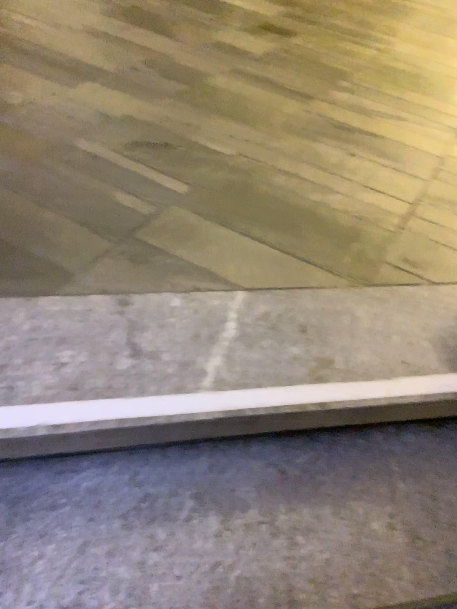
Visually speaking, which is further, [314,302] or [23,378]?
[314,302]

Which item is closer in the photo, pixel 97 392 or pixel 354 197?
pixel 97 392

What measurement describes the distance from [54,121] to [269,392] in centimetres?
131

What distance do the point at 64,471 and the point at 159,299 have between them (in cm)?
42

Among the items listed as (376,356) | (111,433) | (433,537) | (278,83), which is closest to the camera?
(111,433)

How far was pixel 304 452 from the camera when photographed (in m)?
1.13

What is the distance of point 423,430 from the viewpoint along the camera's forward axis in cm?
121

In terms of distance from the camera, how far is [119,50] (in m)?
2.43

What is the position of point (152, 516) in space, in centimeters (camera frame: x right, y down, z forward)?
(-14, 42, 98)

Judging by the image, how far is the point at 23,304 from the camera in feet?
3.73

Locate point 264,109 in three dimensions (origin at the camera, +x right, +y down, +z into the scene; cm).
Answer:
(15, -79, 214)

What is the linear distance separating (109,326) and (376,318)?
0.64 meters

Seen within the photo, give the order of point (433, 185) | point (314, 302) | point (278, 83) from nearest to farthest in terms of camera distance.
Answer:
point (314, 302), point (433, 185), point (278, 83)

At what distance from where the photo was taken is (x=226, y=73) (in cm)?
240

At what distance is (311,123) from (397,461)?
1454 mm

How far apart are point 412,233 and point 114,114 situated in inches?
45.4

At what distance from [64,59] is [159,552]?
2076 millimetres

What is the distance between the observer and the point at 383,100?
2461 millimetres

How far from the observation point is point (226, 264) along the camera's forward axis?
4.37ft

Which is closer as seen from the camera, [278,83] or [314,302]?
[314,302]

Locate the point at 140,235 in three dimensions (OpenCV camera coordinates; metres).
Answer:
(-0.24, -0.17, 1.38)

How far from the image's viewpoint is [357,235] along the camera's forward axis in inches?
59.8

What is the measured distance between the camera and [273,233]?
57.8 inches
